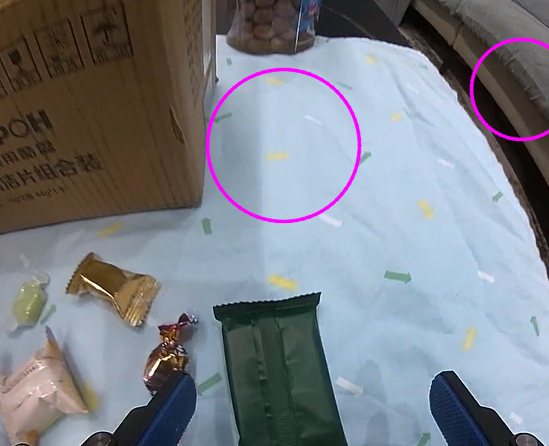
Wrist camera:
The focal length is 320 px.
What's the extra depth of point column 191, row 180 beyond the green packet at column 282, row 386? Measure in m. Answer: 0.042 metres.
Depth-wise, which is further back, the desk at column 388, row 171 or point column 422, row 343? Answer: The desk at column 388, row 171.
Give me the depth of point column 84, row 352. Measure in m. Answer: 0.146 metres.
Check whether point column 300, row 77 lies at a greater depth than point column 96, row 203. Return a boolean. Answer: True
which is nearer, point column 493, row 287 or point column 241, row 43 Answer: Point column 493, row 287.
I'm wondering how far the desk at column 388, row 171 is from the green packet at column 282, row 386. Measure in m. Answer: 0.160 metres.
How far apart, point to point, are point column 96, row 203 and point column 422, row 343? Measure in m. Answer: 0.206 metres.
